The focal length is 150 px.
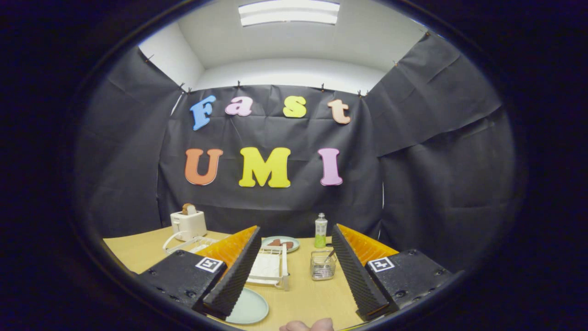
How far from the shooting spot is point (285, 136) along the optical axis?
42.05 inches

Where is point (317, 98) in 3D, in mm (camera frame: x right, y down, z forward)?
(179, -744, 1215)

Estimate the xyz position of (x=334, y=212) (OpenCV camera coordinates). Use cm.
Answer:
(25.3, 35.2, 98.2)

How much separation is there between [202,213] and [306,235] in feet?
2.237

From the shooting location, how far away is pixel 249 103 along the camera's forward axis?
1054mm

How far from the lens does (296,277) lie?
0.357 m

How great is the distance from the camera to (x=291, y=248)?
615 mm

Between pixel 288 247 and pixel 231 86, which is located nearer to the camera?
pixel 288 247

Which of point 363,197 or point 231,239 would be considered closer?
point 231,239

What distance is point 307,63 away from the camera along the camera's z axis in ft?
4.990

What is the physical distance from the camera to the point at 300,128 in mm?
1110

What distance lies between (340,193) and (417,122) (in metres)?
0.809

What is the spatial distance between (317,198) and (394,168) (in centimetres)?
62.7

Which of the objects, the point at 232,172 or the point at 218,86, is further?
the point at 218,86

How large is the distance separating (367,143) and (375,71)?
179.3cm

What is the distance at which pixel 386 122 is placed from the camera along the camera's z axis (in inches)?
39.15

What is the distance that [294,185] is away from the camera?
0.997 metres

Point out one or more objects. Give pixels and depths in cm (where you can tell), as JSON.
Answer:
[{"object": "pale green plate", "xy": [248, 307]}, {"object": "white toaster", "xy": [188, 223], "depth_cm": 51.0}, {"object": "wooden table", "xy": [312, 293]}, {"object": "small wire basket", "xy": [322, 266]}, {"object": "white dish rack", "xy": [268, 266], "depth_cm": 41.0}, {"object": "green bottle", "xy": [320, 231], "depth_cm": 64.2}]
